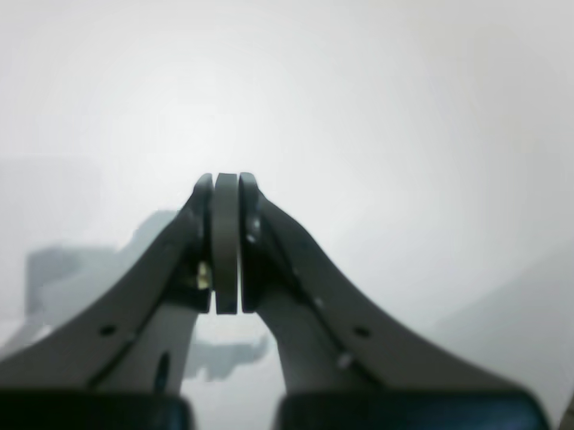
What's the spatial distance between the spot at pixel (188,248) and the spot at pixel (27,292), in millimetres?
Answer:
roughly 123 millimetres
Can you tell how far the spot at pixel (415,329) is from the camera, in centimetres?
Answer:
About 25 centimetres from the camera.
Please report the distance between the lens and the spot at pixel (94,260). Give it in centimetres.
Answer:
I'd say 16 centimetres.
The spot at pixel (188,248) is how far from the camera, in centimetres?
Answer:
8 centimetres.
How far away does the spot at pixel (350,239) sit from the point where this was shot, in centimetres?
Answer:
22 centimetres.
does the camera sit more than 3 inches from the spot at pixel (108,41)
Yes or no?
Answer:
yes
